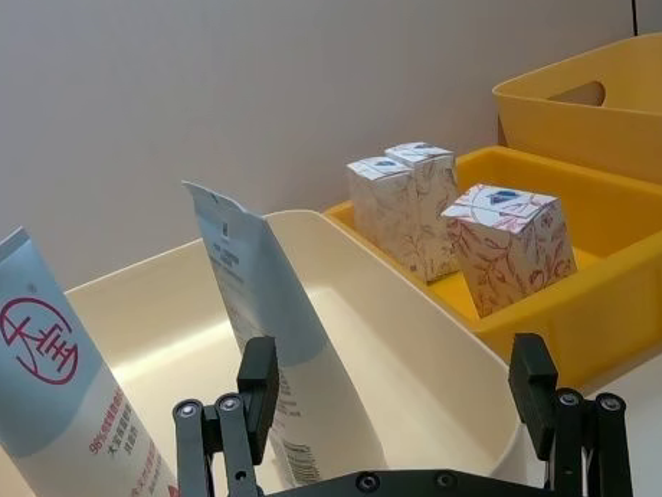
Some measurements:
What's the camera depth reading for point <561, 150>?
17.0 inches
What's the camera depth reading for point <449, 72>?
19.7 inches
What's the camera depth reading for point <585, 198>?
15.9 inches
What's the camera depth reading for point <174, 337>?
18.9 inches
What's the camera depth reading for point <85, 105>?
16.6 inches
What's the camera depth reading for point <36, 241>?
17.3 inches
